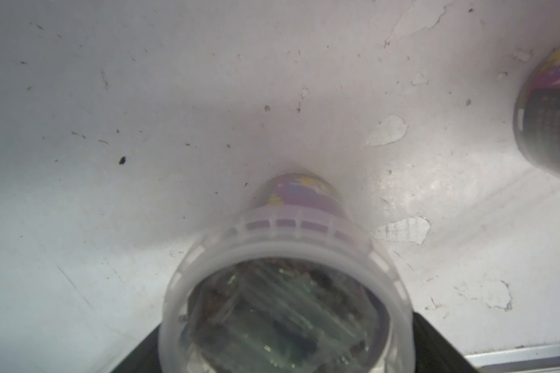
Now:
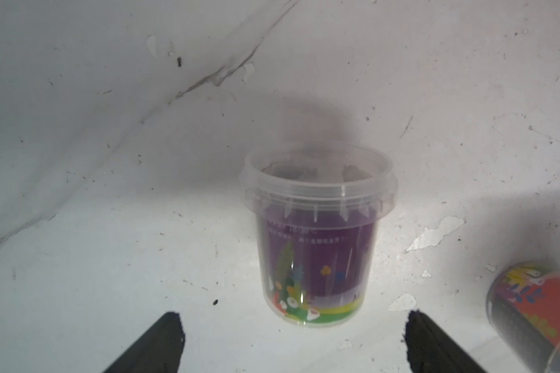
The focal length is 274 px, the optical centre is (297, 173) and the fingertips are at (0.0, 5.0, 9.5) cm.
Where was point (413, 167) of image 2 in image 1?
out of view
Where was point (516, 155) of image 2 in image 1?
out of view
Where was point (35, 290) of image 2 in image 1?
out of view
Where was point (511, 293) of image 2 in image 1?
[558, 73]
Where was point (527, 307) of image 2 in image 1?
out of view
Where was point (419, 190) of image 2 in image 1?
out of view
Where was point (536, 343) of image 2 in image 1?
out of view
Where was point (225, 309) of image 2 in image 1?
[137, 169]
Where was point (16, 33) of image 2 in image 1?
out of view
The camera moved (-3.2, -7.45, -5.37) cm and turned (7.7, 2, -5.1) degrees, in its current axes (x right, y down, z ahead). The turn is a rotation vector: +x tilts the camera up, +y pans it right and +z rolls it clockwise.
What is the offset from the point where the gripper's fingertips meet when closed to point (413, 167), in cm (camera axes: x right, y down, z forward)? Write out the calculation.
Same point in image 1: out of view, so can't triangulate
Depth by eye ≈ 15.8 cm
Right of the camera = (x - centre x) * depth / focal length = (413 - 297) * 15.8 / 274 = 6.7 cm
Down from the camera = (y - centre y) * depth / focal length = (167 - 173) * 15.8 / 274 = -0.3 cm
Offset = (right, down, depth) - fingertips = (6.7, -0.3, 15.8) - (0.0, 5.0, 9.5) = (6.7, -5.3, 6.3) cm
Would closing now pinch that exact spot? no
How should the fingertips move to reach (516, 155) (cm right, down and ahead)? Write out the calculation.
Same point in image 1: out of view, so can't triangulate
Depth by eye ≈ 15.5 cm
Right of the camera = (x - centre x) * depth / focal length = (516 - 297) * 15.5 / 274 = 12.4 cm
Down from the camera = (y - centre y) * depth / focal length = (155 - 173) * 15.5 / 274 = -1.0 cm
Offset = (right, down, depth) - fingertips = (12.4, -1.0, 15.5) - (0.0, 5.0, 9.5) = (12.4, -6.0, 6.0) cm
Would closing now pinch that exact spot? no
